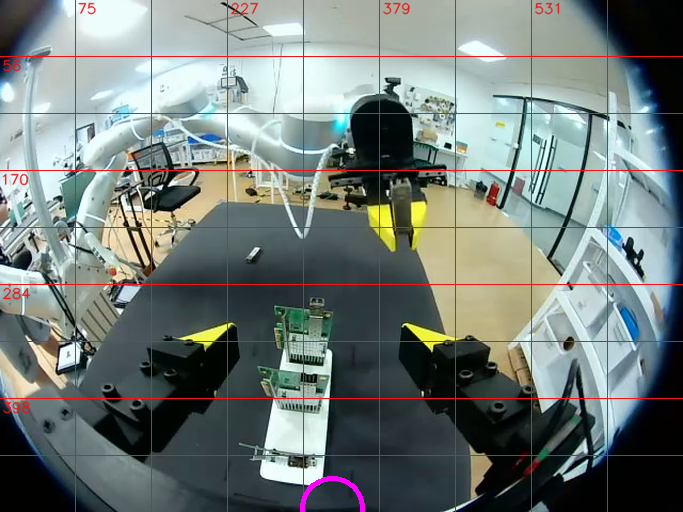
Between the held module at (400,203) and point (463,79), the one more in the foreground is the held module at (400,203).
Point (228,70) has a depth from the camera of 2.7m.
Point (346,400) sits 0.3m from the camera.
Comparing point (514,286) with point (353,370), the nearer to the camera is point (353,370).
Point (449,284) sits 1.6m from the camera.
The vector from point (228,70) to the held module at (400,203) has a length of 4.3m.
